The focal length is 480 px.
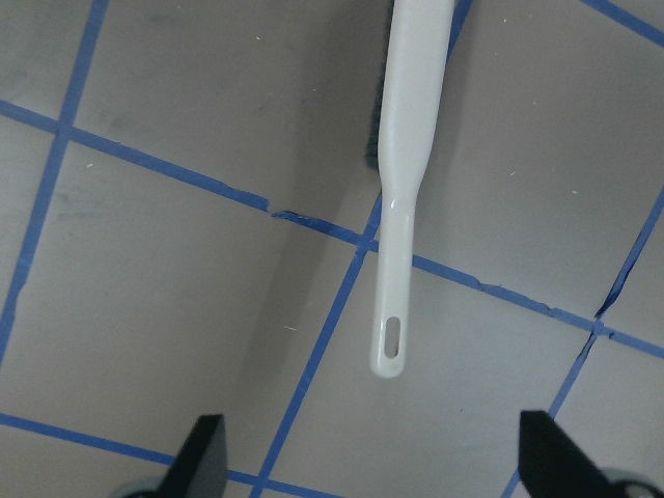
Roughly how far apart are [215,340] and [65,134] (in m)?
0.192

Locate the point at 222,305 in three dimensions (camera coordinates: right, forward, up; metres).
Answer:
(-0.094, 0.390, -0.049)

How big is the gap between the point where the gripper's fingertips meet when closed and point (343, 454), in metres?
0.311

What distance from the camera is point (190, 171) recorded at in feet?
1.183

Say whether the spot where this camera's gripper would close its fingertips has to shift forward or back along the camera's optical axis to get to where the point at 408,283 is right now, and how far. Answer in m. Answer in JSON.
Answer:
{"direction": "forward", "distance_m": 0.172}

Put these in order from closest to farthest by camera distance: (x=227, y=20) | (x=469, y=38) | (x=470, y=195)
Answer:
(x=227, y=20) → (x=469, y=38) → (x=470, y=195)

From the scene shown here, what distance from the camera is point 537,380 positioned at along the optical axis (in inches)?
17.69

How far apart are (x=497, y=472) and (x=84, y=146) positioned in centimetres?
46.6

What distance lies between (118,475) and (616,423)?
472 mm

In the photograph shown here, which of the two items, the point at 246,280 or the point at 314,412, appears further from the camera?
the point at 314,412

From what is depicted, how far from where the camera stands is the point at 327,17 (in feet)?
1.141

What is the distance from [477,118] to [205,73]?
211 mm

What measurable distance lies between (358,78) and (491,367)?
280 millimetres

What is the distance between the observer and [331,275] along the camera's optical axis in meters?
0.396

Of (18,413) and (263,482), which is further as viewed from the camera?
(263,482)

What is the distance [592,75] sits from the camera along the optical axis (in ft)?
1.263

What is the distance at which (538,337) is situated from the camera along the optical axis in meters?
0.438

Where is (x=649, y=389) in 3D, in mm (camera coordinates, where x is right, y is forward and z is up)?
(308, 471, -142)

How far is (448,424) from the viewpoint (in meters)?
0.448

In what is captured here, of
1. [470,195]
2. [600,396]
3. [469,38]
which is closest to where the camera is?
[469,38]

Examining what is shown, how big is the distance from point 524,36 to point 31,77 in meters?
0.362

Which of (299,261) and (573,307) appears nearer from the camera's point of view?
(299,261)

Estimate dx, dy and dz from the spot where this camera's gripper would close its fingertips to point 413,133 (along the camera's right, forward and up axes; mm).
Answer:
(40, 166, 137)

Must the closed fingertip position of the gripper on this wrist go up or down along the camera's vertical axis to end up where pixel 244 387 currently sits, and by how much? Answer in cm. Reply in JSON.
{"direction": "down", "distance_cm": 6.1}

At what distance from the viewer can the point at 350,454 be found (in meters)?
0.442

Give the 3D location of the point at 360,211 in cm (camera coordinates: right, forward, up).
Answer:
(1.8, 38.7, 2.8)

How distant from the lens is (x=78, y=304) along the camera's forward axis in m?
0.373
